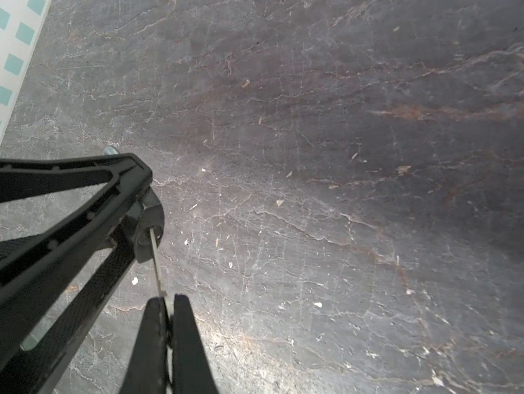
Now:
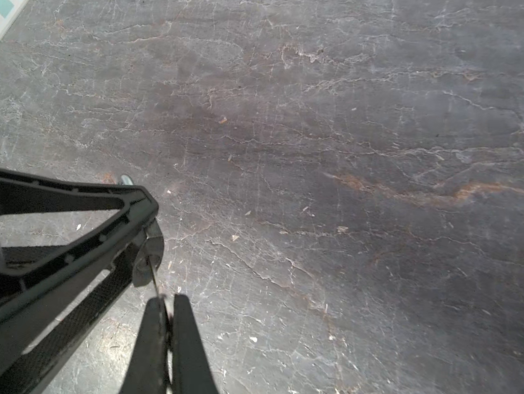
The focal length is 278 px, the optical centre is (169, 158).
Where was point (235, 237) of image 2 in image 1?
[280, 202]
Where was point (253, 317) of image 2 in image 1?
[314, 281]
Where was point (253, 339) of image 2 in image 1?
[318, 305]
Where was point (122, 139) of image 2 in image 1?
[149, 129]
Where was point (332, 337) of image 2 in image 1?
[410, 291]
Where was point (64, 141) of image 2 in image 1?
[98, 144]
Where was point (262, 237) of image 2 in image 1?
[309, 196]
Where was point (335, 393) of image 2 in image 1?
[424, 352]
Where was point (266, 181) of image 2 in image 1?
[304, 136]
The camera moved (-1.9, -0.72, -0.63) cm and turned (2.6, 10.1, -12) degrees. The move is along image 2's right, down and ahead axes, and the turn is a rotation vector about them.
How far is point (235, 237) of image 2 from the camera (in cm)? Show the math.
In image 1: (280, 202)
Lens distortion: small
With the camera's turn undone = (280, 202) rotated by (-2.6, -10.1, 12) degrees = (215, 229)
Parallax in x = 215 - 235 = -20 px
Pixels from centre = 215 - 169 = 46 px
Depth = (focal length * move right - pixels from centre * move ahead) / parallax = (278 * (-1.9) - 46 * (-0.63)) / (-20) = (-528.2 - (-28.98)) / (-20) = -499.22 / (-20) = 25.0 cm
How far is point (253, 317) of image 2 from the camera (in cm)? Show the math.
In image 1: (314, 281)
Lens distortion: small, but non-square pixels can throw off triangulation
Depth by eye: about 23.3 cm
